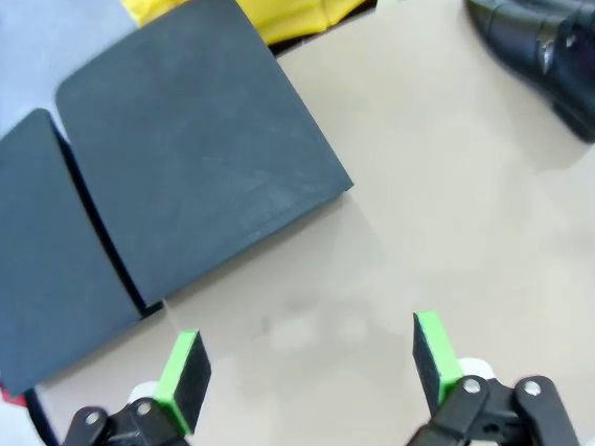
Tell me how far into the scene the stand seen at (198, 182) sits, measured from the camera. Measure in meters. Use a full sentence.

The range from the camera to the stand seen at (198, 182) is 0.327 meters.

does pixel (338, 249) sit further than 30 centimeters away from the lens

yes

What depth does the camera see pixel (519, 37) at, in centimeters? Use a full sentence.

Pixel (519, 37) has a depth from the camera of 35.6 centimeters.

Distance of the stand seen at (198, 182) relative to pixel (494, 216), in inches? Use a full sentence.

Going straight from pixel (494, 216) to the stand seen at (198, 182) covers 11.8 inches.

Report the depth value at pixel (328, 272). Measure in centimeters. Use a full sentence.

Pixel (328, 272) lies at roughly 37.1 centimeters from the camera.

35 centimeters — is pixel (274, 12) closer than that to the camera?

no

